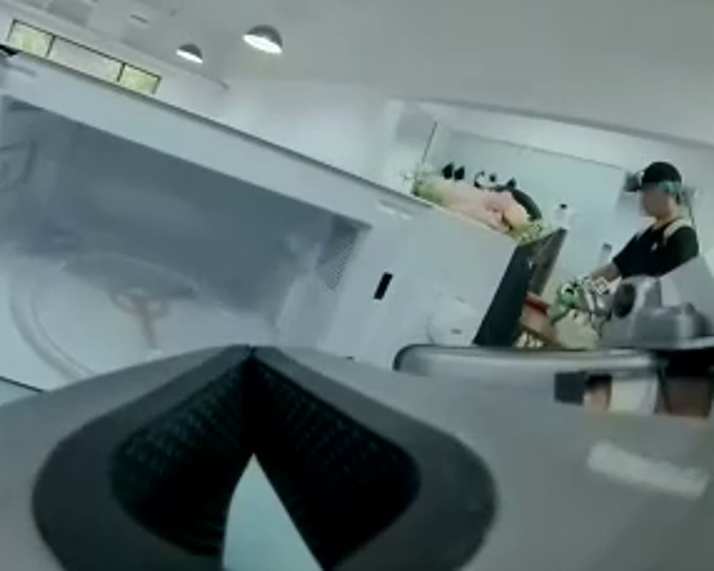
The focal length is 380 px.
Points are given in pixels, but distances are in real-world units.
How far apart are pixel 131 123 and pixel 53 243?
273 mm

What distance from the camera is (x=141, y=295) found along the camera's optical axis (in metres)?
0.367

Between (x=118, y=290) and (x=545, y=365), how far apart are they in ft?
1.215

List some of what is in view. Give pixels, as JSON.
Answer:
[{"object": "clear glass turntable plate", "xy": [123, 312]}]

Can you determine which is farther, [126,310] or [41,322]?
[126,310]

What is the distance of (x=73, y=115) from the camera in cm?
16.1

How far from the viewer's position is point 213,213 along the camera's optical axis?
47.2 cm

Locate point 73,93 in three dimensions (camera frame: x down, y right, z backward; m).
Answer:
(-0.103, -0.160, -0.155)

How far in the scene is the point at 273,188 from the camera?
23.9cm

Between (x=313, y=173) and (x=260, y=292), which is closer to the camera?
(x=313, y=173)

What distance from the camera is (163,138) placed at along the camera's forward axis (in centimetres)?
19.2

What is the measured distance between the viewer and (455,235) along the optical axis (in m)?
0.295

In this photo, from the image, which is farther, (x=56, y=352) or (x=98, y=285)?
(x=98, y=285)

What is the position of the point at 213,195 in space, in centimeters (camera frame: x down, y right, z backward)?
(-11.3, -18.7, -46.4)

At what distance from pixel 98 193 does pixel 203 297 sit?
197 mm

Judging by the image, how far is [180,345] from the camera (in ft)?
1.094

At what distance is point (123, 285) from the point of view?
1.186ft

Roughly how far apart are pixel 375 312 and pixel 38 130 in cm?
38.3
